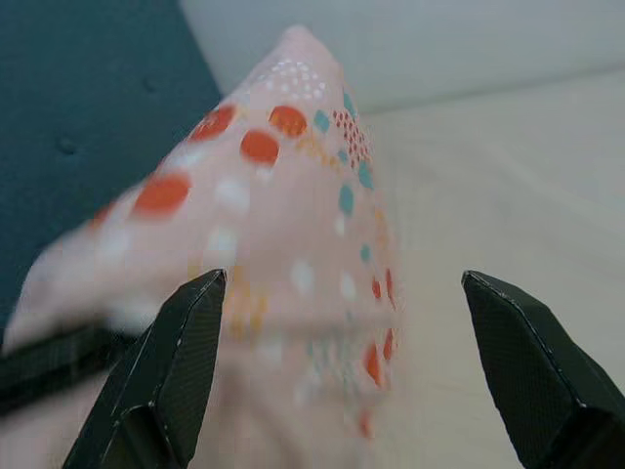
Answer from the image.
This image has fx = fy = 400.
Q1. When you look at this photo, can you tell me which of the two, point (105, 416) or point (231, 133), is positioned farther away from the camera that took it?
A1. point (231, 133)

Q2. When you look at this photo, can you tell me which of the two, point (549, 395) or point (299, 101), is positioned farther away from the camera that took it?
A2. point (299, 101)

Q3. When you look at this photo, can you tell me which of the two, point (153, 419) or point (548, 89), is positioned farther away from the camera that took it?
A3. point (548, 89)

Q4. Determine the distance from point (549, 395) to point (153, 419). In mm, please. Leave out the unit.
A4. 70

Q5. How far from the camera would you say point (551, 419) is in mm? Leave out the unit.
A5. 72

